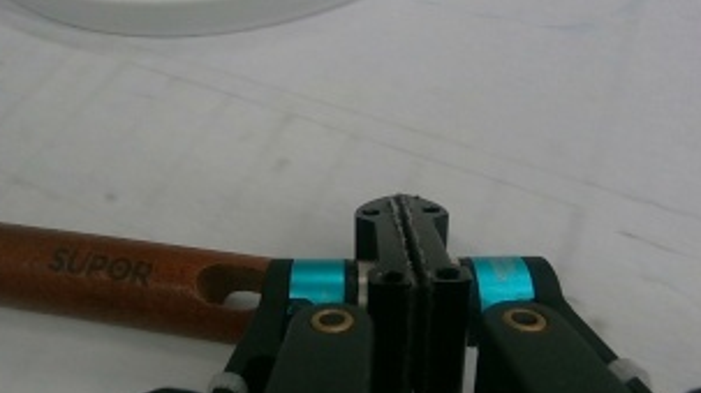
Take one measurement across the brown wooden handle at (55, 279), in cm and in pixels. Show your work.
Physical size: about 1.6 cm
Edges: (52, 310), (62, 232)
Size in the image = sqrt((62 - 52)^2 + (310 - 232)^2) = 79 px
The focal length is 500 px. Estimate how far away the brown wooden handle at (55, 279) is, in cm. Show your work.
Distance = focal length * physical size / size in the image = 500 * 1.6 / 79 = 10.1 cm
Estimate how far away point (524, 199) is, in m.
0.121
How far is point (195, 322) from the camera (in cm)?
9.0
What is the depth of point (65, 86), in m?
0.151
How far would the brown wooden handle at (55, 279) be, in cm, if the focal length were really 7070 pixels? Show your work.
Distance = focal length * physical size / size in the image = 7070 * 1.6 / 79 = 143.2 cm
